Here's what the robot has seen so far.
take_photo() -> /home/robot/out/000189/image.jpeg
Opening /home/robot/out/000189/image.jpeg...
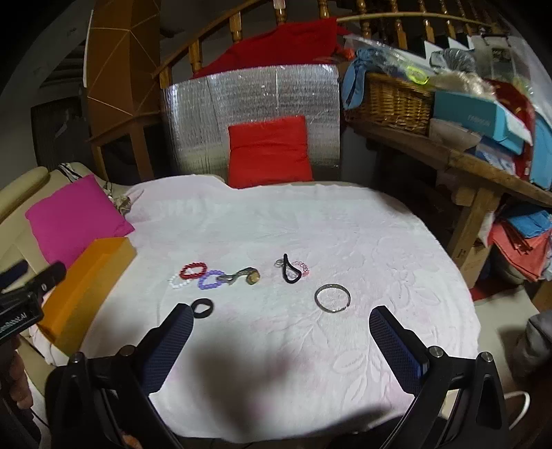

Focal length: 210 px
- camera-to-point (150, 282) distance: 423 millimeters
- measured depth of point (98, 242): 473 millimeters
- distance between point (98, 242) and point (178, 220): 297 millimeters
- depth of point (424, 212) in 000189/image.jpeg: 796 millimeters
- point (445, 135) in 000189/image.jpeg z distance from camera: 418 millimeters
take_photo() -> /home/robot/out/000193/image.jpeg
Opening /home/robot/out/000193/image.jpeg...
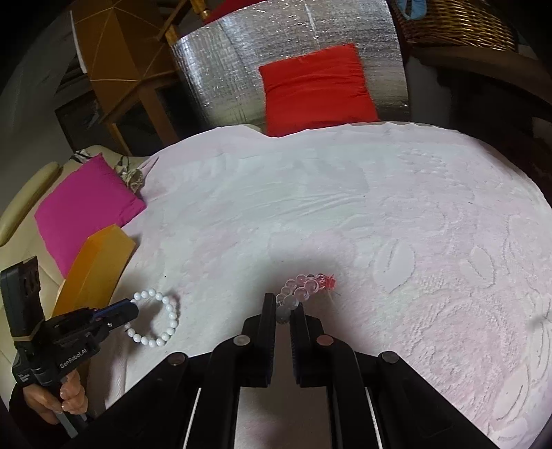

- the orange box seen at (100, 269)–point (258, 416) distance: 352 millimeters
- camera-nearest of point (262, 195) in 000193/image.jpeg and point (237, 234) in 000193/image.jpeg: point (237, 234) in 000193/image.jpeg
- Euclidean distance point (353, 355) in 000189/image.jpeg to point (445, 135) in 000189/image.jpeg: 628 millimeters
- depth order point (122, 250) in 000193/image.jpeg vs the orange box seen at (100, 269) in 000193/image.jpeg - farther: point (122, 250) in 000193/image.jpeg
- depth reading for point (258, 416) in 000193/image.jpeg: 124 millimeters
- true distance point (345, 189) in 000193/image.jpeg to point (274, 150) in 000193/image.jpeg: 274 millimeters
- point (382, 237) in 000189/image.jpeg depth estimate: 496 millimeters
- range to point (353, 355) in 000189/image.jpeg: 274 millimeters
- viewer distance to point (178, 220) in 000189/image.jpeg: 669 millimeters
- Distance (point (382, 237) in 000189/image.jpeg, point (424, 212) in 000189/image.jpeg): 513 millimeters
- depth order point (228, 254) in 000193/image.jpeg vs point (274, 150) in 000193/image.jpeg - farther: point (274, 150) in 000193/image.jpeg
